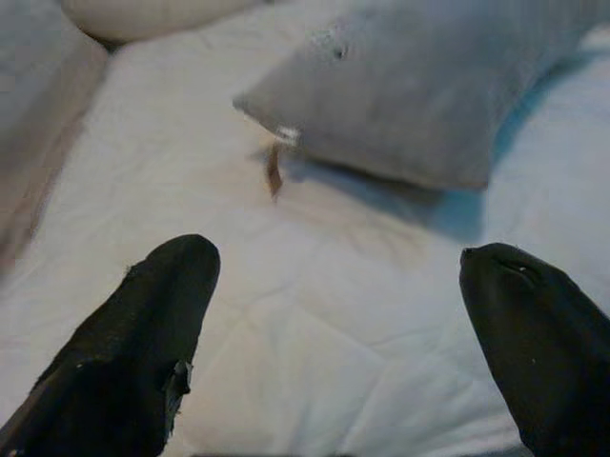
Which is further into the scene, the point at (407, 343) or the point at (589, 311)? Reply in plain English.
Of the point at (407, 343) and the point at (589, 311), the one farther from the camera is the point at (407, 343).
Which is further into the scene, the point at (414, 322) or the point at (168, 26)? Reply in plain English.
Of the point at (414, 322) and the point at (168, 26), the one farther from the camera is the point at (168, 26).
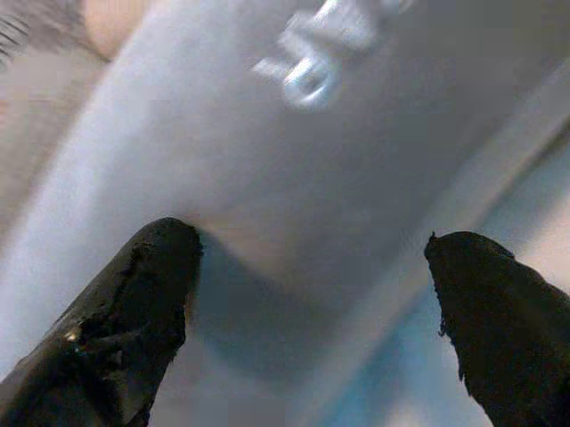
Which is further into the scene, the point at (199, 179) or the point at (522, 413)? Reply in plain English.
Of the point at (199, 179) and the point at (522, 413), the one farther from the camera is the point at (199, 179).
